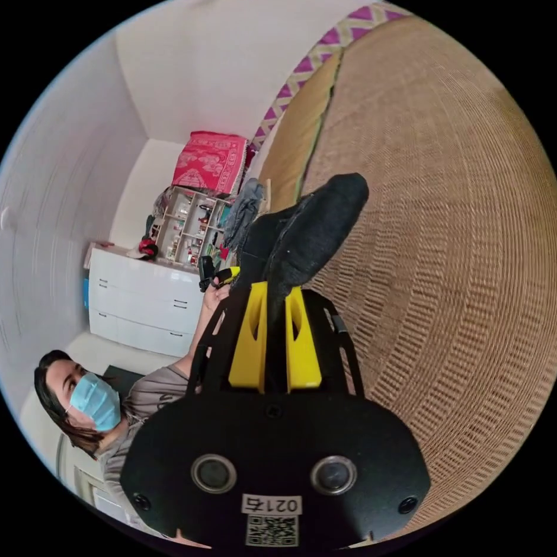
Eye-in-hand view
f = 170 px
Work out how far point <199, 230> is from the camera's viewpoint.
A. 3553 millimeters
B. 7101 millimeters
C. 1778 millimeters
A
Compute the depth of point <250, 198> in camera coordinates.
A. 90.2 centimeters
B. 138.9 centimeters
A
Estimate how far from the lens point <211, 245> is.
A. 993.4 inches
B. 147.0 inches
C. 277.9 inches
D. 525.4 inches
B
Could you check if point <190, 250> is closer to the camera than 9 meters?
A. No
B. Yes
B
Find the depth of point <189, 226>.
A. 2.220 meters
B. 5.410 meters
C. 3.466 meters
C
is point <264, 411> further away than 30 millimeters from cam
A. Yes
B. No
A
